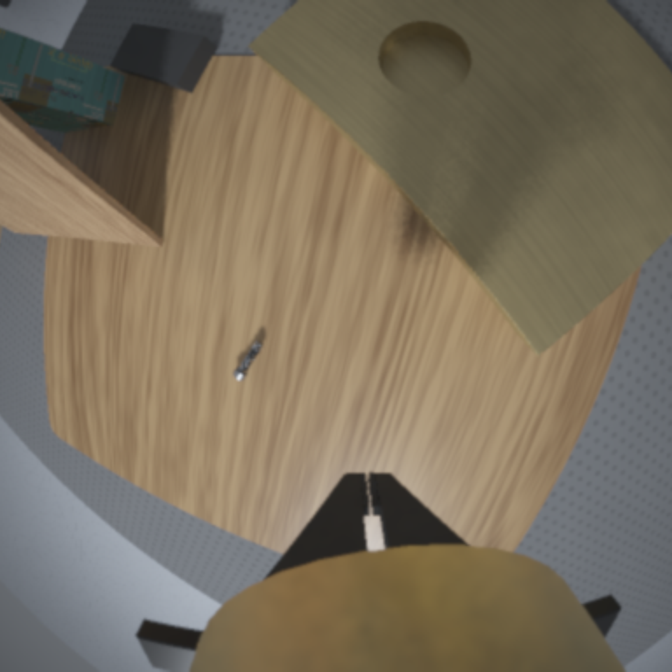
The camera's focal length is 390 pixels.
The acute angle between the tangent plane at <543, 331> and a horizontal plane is 0 deg.
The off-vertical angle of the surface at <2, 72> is 0 deg.
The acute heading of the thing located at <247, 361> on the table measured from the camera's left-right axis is 54 deg.
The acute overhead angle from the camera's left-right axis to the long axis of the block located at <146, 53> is 28 deg.
